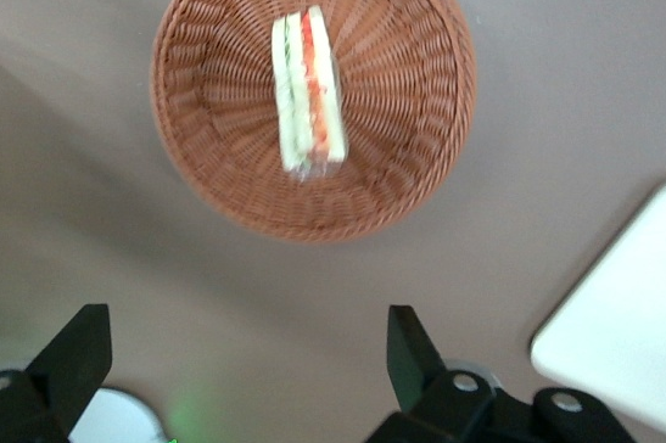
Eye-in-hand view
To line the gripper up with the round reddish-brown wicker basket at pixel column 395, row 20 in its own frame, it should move 11.2 centimeters to the right and 13.4 centimeters up.
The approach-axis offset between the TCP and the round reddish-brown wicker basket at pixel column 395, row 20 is 29.7 centimeters.
